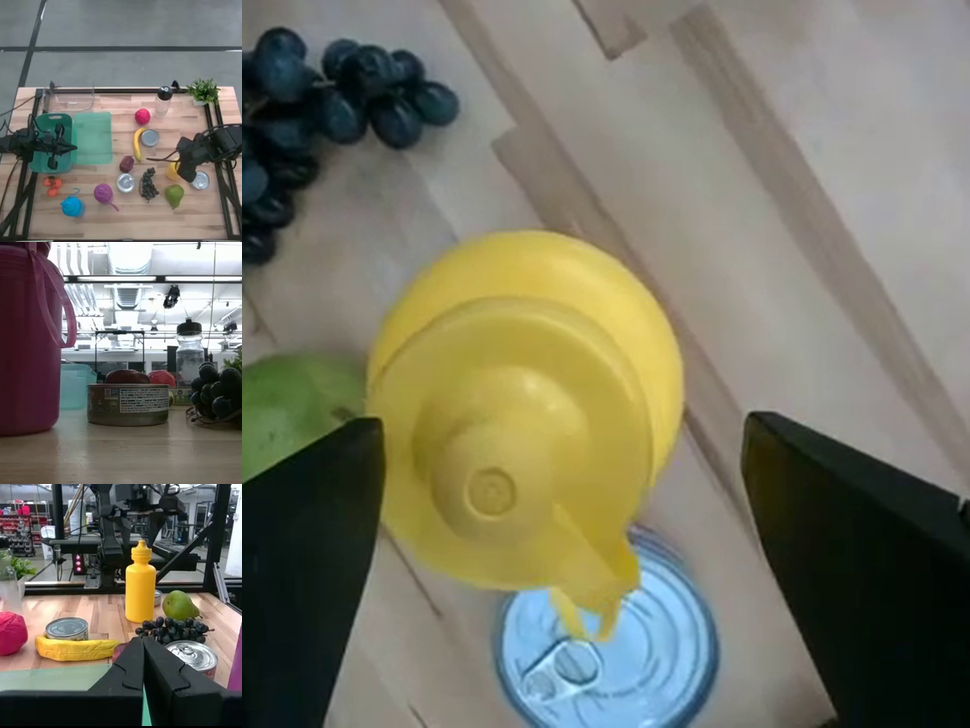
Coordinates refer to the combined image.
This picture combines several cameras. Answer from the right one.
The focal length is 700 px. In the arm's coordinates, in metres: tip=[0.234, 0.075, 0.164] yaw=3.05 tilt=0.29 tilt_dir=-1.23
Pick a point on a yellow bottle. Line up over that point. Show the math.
Yellow bottle: at (523, 403)
Spot straight below the gripper: (582, 455)
Gap right in the image ≈ -0.009 m
Gap up in the image ≈ 0.008 m
Image right, in the arm's axes = (cos(yaw), sin(yaw)) = (cos(3.05), sin(3.05)) = (-0.996, 0.091)
Image up, in the arm's axes = (-sin(yaw), cos(yaw)) = (-0.091, -0.996)
Move = gap right × image right + gap up × image up = -0.009 × (-0.996, 0.091) + 0.008 × (-0.091, -0.996) = (0.008, -0.009) m
New position = tip + move = (0.234, 0.075) + (0.008, -0.009) = (0.242, 0.066) m
Length of the move = √(0.008² + (-0.009)²) = 0.012 m
Lined up to begin with (within 0.02 m)? 0.012 < 0.02, so yes
